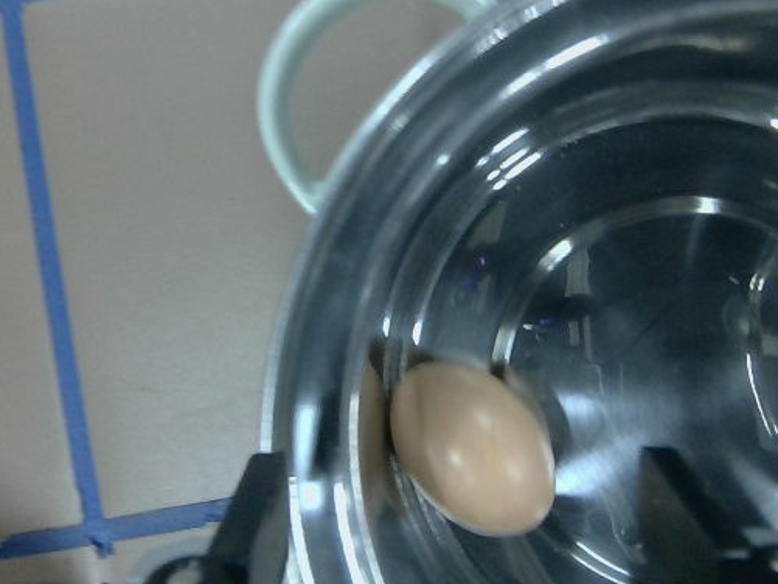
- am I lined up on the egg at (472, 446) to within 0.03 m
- Yes.
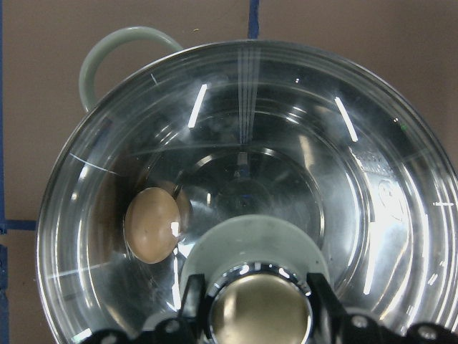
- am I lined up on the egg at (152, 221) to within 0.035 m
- No.
